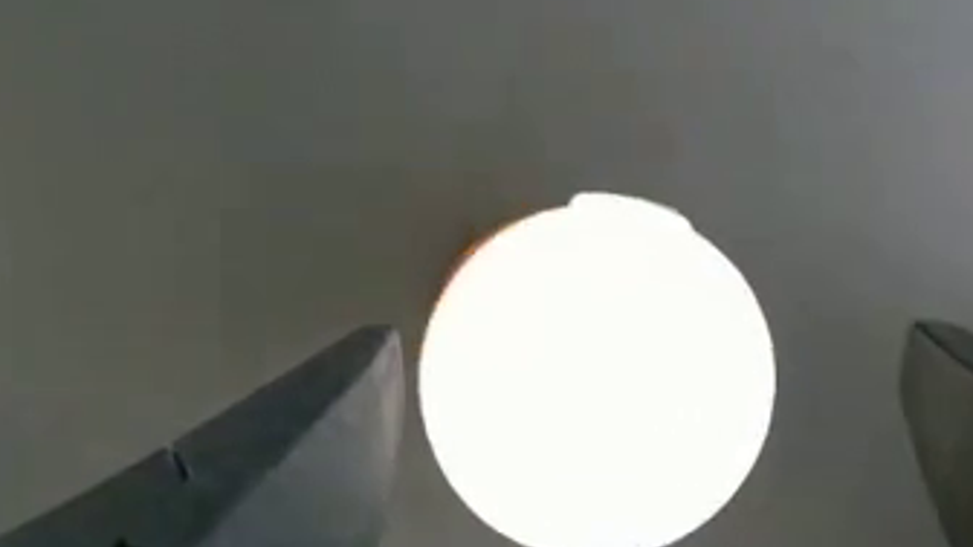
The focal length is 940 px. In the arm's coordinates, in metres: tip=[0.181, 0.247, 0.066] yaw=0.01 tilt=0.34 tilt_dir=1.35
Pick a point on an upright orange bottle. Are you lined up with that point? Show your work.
Upright orange bottle: at (597, 377)
Spot straight below the gripper: (669, 360)
Error right in the image ≈ -0.008 m
Error up in the image ≈ -0.002 m
Image right, in the arm's axes = (cos(yaw), sin(yaw)) = (cos(0.01), sin(0.01)) = (1.000, 0.010)
Image up, in the arm's axes = (-sin(yaw), cos(yaw)) = (-0.010, 1.000)
Move = error right × image right + error up × image up = -0.008 × (1.000, 0.010) + (-0.002) × (-0.010, 1.000) = (-0.008, -0.002) m
Target = tip + move = (0.181, 0.247) + (-0.008, -0.002) = (0.173, 0.245) m
Distance to move = √((-0.008)² + (-0.002)²) = 0.008 m
Lined up (within 0.02 m)? 0.008 < 0.02, so yes
